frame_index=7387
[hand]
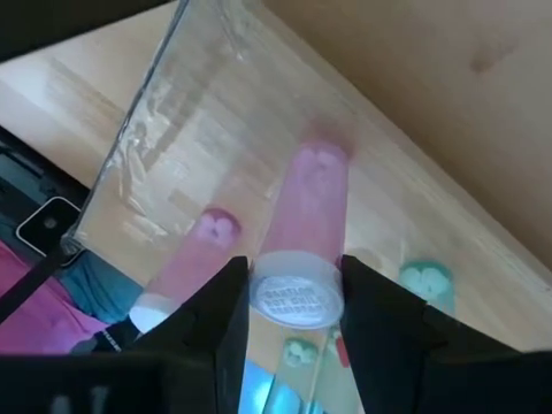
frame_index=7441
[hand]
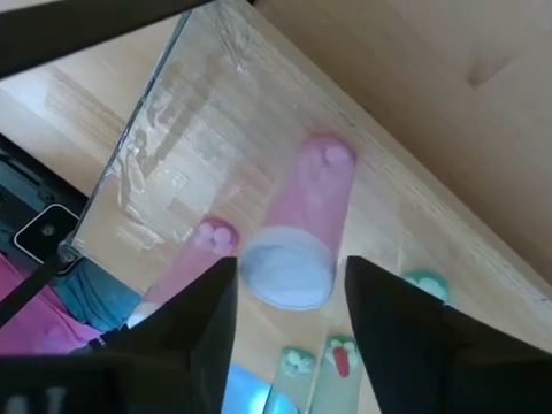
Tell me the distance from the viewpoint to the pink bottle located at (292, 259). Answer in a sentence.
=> The depth is 10.4 cm.
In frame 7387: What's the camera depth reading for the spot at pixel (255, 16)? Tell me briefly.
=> Estimated at 12.4 cm.
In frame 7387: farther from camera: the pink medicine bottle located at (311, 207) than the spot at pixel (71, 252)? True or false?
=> False
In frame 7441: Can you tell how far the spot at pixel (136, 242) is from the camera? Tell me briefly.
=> 22.5 cm, roughly.
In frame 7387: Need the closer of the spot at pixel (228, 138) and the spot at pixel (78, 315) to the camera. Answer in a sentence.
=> The spot at pixel (228, 138) is closest.
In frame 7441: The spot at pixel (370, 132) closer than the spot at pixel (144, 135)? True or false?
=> True
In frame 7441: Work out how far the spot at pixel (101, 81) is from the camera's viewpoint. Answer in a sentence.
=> It's roughly 21.3 cm from the lens.
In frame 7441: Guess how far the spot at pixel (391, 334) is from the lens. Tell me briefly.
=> Somewhere near 8.4 cm.
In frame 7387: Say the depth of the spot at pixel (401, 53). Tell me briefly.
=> 15.5 cm or so.
